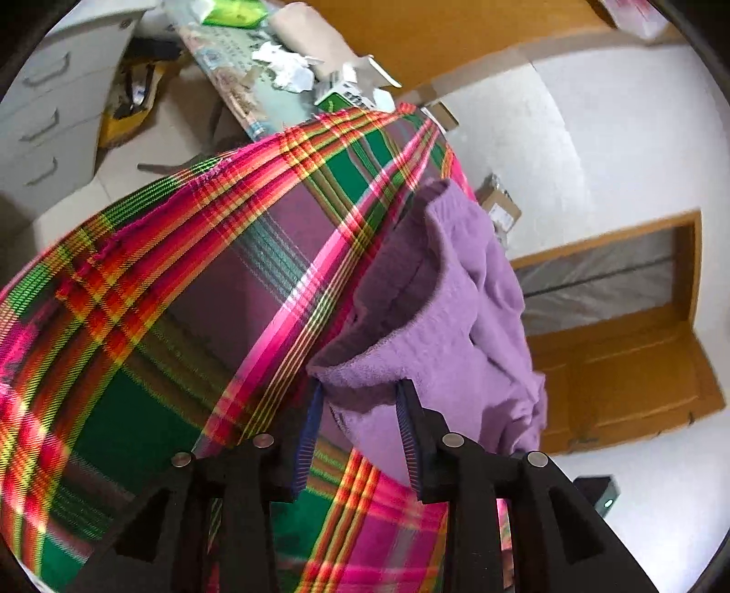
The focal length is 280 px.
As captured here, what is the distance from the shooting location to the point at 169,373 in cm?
7.7

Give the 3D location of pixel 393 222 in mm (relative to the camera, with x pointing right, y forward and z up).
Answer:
(25, 220, 74)

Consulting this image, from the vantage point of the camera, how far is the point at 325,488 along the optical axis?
11.6 cm

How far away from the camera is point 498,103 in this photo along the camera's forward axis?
0.924 meters

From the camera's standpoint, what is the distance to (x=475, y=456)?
0.070 meters

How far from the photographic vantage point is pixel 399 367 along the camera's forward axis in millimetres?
122

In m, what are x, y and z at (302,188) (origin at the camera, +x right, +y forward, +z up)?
(-0.034, 0.144, 0.070)

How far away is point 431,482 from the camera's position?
0.065 m

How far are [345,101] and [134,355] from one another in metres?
0.486

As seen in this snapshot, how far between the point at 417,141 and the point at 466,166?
1092 mm

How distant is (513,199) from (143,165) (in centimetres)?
158.2

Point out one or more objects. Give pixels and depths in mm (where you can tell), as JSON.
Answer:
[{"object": "purple garment", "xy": [461, 319], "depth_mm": 148}, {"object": "wooden door", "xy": [630, 347]}, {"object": "cluttered side table", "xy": [256, 69]}]

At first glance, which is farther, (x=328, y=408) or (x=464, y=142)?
(x=464, y=142)

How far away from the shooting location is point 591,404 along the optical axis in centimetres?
117.8

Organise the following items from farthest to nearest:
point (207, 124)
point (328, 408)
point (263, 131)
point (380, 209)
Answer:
point (207, 124), point (263, 131), point (380, 209), point (328, 408)

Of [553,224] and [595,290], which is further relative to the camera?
[595,290]

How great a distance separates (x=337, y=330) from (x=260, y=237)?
0.060 meters

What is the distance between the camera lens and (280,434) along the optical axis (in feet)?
0.268
